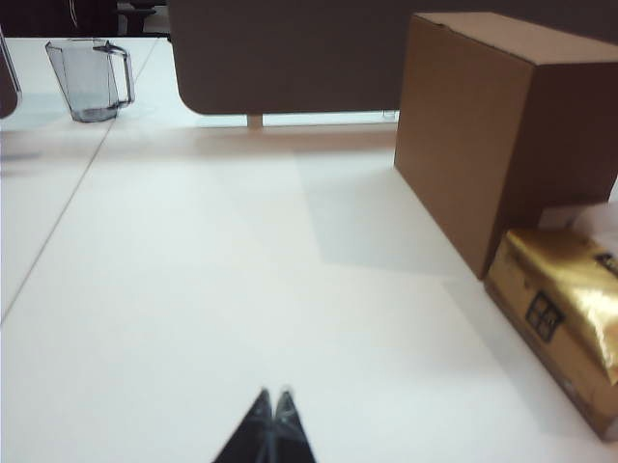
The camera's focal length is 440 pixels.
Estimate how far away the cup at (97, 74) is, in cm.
60.2
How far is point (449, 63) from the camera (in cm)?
38.3
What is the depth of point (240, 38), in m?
0.58
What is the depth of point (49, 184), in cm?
48.0
